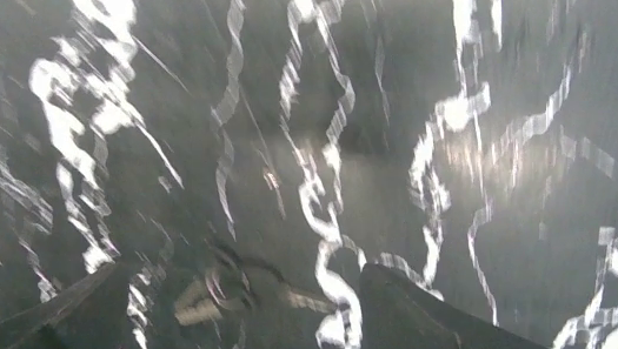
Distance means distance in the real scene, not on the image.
> For the log: distance between pixel x=44, y=127 and pixel x=201, y=148? Reply in plain English.
I'd say 8.9 cm.
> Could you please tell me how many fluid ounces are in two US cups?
16 US fluid ounces.
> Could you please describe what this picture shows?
It is a blurry view of a dark surface with jagged white streaks, with a small tan and dark object near the bottom and dark gripper fingers at the lower edge.
> The point at pixel x=231, y=290: less than 10 cm from camera?
no
> Find the real distance, not the image one, between the point at pixel x=231, y=290 and pixel x=166, y=68. Reply in plain English.
About 12.2 cm, straight-line.
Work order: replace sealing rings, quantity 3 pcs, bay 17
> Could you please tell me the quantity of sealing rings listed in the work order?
The listed quantity is 3 pcs.
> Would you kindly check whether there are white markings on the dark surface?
Yes, there are.
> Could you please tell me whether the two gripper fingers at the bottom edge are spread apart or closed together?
The two gripper fingers are spread apart.
> What's the camera's distance to pixel x=44, y=127? Reply in plain English.
That's 26.0 cm.
